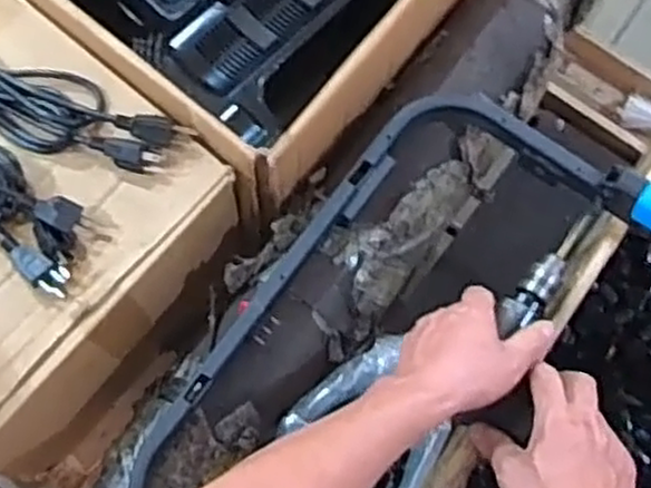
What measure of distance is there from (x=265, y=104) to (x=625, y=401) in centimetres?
48.8

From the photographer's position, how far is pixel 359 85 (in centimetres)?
76.0

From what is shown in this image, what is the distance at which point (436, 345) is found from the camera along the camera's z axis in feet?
2.15

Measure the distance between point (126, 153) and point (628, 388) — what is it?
57.1 cm

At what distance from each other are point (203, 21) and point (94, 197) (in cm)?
23.9

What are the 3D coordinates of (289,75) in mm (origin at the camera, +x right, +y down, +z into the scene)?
(-37, -172, 844)

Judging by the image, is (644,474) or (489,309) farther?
(644,474)

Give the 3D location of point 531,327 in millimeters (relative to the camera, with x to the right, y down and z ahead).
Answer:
(175, 71, 700)

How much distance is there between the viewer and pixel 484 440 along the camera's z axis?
0.68 meters

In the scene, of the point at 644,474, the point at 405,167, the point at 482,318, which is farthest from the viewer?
the point at 644,474

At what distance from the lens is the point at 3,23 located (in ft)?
2.51

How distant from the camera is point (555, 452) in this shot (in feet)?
2.05

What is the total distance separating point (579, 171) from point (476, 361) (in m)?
0.22

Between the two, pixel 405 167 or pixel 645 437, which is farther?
pixel 645 437

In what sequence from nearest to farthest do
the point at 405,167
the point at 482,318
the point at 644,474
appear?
the point at 482,318 < the point at 405,167 < the point at 644,474

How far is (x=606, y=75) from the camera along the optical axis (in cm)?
104.7

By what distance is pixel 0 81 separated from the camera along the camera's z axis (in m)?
0.72

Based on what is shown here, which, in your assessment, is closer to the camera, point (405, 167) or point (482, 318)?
point (482, 318)

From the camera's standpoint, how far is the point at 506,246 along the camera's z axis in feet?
3.11

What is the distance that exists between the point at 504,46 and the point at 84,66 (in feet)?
1.31

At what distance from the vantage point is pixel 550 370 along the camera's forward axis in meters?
0.68

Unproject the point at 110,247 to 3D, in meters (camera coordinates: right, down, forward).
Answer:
(-0.184, 0.004, 0.702)

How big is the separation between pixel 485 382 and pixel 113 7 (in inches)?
20.67
